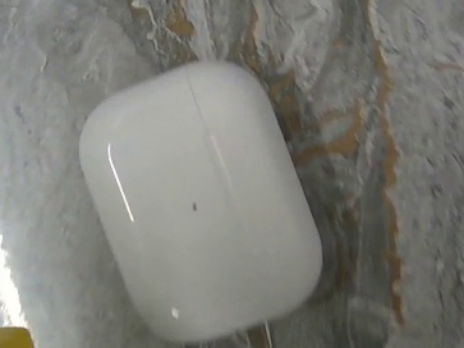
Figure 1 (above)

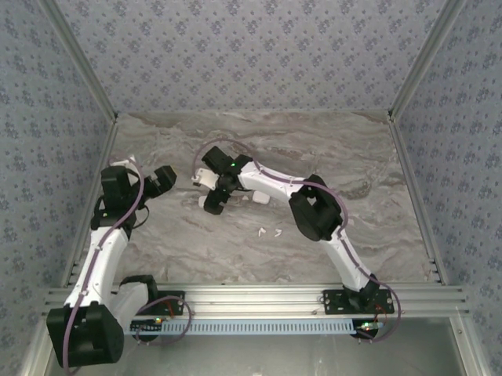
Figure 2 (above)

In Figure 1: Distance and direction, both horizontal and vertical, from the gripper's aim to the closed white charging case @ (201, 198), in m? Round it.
0.02 metres left / 0.02 metres up
